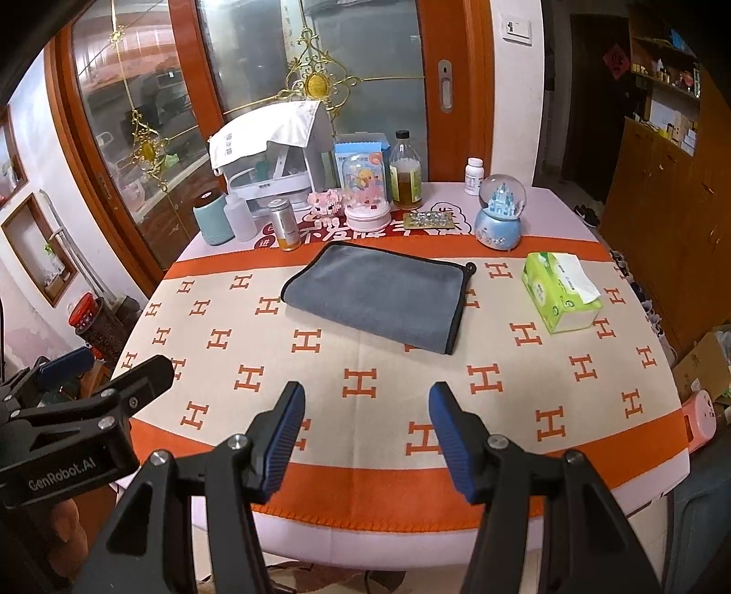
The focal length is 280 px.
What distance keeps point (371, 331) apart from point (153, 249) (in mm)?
1315

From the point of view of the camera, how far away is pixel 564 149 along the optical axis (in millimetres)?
2305

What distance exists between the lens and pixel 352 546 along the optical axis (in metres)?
0.239

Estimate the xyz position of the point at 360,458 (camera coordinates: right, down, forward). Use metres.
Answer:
(-0.008, 0.178, 0.312)

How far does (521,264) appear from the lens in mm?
497

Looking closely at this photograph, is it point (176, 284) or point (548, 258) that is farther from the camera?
point (176, 284)

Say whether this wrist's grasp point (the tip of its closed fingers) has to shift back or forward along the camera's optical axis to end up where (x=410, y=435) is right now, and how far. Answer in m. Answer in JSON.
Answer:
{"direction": "forward", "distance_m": 0.195}

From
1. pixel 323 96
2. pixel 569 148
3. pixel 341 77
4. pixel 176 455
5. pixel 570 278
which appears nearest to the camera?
pixel 176 455

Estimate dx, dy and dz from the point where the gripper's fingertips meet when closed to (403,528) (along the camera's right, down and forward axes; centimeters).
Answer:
(4.0, 20.8, 11.8)

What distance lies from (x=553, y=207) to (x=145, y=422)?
3.628ft

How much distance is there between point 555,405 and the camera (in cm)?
31.1

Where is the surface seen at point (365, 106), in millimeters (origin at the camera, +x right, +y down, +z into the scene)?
(-4, -590, 637)

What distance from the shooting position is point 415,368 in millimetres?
386

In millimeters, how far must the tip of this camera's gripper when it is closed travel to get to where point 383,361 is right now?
272

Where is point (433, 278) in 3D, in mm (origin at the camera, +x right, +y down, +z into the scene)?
(117, -62, 478)

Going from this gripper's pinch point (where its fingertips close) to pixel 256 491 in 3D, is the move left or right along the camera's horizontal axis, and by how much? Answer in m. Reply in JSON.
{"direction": "left", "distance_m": 0.035}

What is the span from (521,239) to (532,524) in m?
0.555

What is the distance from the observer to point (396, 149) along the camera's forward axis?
1.844 ft

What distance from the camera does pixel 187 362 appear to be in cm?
43.5

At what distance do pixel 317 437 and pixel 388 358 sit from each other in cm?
15.0

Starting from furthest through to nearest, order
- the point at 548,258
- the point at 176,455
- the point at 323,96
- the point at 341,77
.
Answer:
the point at 323,96 > the point at 341,77 > the point at 548,258 > the point at 176,455

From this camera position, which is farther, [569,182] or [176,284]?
[569,182]

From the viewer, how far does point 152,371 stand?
0.105m

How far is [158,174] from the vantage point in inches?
30.59

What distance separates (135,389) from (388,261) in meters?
0.475

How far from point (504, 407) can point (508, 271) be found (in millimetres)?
276

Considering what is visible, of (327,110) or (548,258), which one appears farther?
(327,110)
